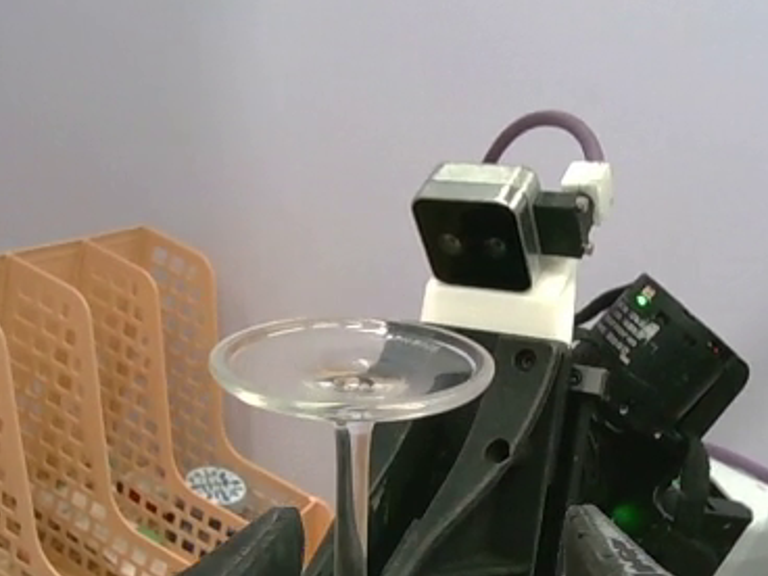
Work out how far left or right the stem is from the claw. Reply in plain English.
In the left-right direction, the stem is displaced from the claw by 22 mm to the left.
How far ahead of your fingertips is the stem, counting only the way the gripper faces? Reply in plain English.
In the pointing direction, the distance still to close between the jaws and the stem is 43 mm.
